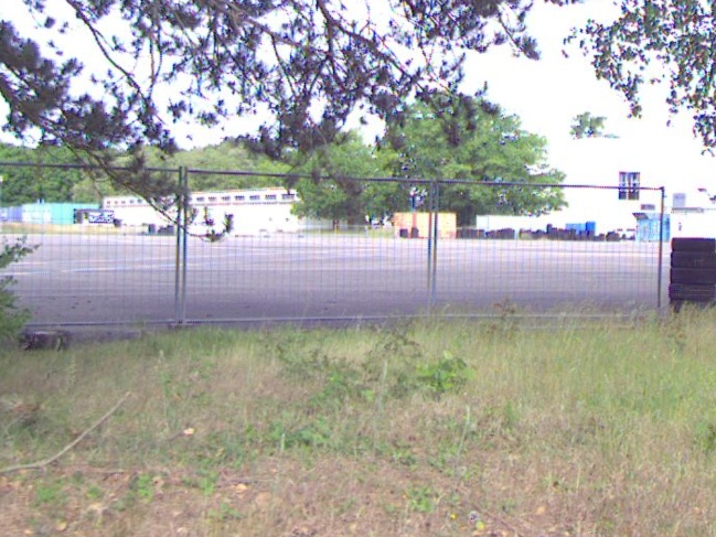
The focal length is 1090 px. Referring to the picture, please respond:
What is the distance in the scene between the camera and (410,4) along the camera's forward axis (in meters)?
10.7

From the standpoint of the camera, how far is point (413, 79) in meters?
11.8

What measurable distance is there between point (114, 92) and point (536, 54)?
4224 mm

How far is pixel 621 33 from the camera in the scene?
1073cm

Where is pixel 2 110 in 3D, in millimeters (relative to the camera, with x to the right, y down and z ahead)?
(-3535, -1515, 10932)

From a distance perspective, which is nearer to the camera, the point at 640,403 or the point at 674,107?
the point at 640,403

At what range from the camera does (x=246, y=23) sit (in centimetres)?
1029

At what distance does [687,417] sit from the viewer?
6.08m

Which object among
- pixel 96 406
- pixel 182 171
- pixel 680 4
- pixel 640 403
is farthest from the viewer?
pixel 182 171

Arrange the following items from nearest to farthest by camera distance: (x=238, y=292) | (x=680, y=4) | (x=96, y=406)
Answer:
(x=96, y=406) < (x=680, y=4) < (x=238, y=292)

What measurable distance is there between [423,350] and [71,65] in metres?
5.37

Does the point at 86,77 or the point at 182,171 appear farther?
the point at 182,171

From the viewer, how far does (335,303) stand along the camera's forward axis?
696 inches

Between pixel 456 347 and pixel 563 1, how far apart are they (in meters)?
3.10

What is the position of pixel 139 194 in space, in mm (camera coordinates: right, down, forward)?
(-2231, -737, 11246)

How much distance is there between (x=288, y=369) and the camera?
26.4 feet

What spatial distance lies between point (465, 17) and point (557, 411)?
16.5ft

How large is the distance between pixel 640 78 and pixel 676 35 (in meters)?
0.59

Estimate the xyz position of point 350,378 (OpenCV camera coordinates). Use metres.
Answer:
(-0.04, 0.71, 7.35)

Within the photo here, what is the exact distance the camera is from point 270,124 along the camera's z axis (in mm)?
10281

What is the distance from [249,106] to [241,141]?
1.17 ft

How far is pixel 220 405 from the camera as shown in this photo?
261 inches

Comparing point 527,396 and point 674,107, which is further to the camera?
point 674,107
